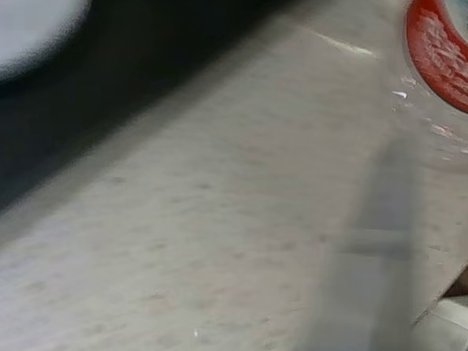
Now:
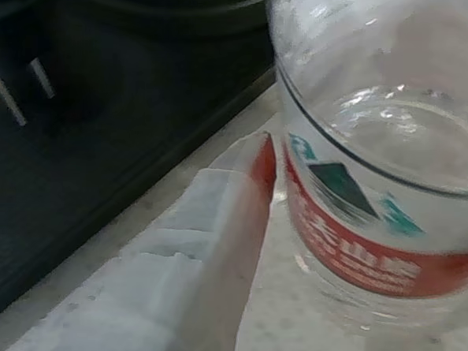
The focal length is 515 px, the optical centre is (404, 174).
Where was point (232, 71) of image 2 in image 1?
out of view
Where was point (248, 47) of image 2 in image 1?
out of view
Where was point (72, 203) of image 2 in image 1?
[204, 25]
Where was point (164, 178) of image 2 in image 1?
[272, 18]
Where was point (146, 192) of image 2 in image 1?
[258, 27]
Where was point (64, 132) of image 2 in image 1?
out of view
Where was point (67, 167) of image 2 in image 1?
out of view
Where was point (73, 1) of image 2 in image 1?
out of view
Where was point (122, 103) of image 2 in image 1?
out of view
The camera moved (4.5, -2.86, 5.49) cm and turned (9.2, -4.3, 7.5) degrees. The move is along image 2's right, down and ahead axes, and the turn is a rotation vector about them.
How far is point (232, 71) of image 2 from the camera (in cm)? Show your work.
In image 1: out of view, so can't triangulate
Estimated depth ≈ 22.3 cm
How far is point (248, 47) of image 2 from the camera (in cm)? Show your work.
In image 1: out of view, so can't triangulate
Estimated depth ≈ 22.8 cm
